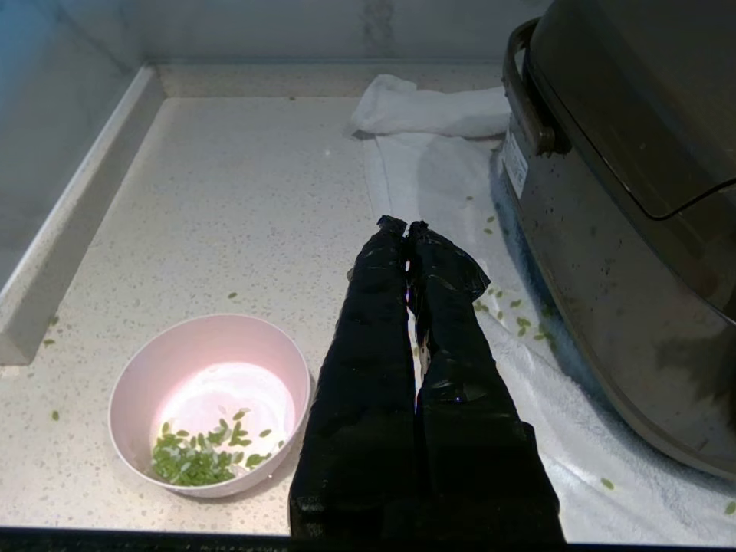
(1) Which is closer: point (547, 215), point (414, 55)?
Options: point (414, 55) | point (547, 215)
Solution: point (547, 215)
(2) How far does the pale pink bowl at pixel (210, 403) sit from point (46, 406)?
Options: 0.114m | 0.225m
Solution: 0.114m
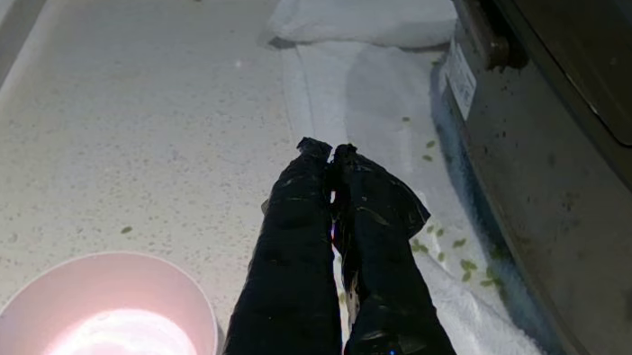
(3) Which is closer: the table at pixel (124, 119), the white towel at pixel (357, 21)?
Options: the white towel | the table
Solution: the table
(4) How far does the table at pixel (124, 119) sit from point (456, 159)?
Options: 0.128m | 0.272m | 0.060m | 0.578m
Solution: 0.272m
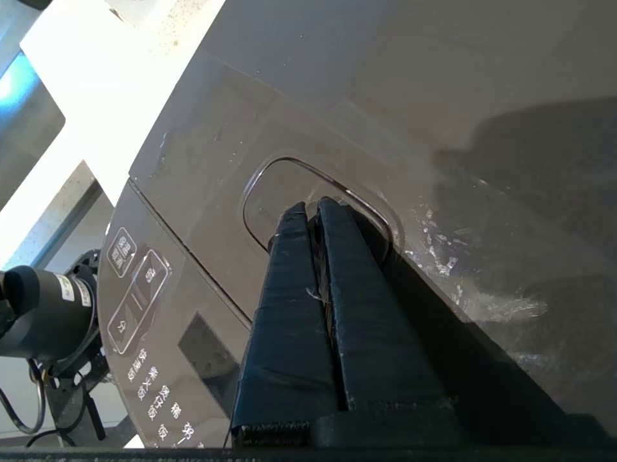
(5) Which is closer: the rectangular button at pixel (284, 193), point (123, 89)?
Options: point (123, 89) | the rectangular button at pixel (284, 193)
Solution: the rectangular button at pixel (284, 193)
(6) How far does the rice cooker at pixel (387, 129) sit from the rectangular button at pixel (284, 193)?
Options: 0.080m | 0.047m | 0.016m | 0.027m
Solution: 0.047m
